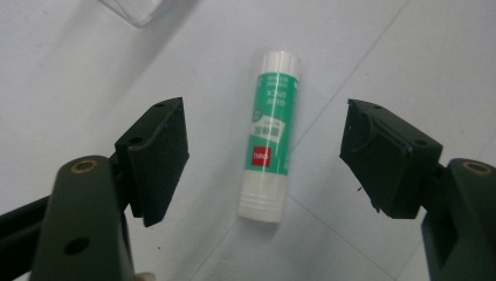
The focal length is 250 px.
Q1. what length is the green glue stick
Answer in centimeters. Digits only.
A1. 9.4

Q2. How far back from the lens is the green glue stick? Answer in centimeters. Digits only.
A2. 13.3

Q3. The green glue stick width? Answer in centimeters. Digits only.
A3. 2.2

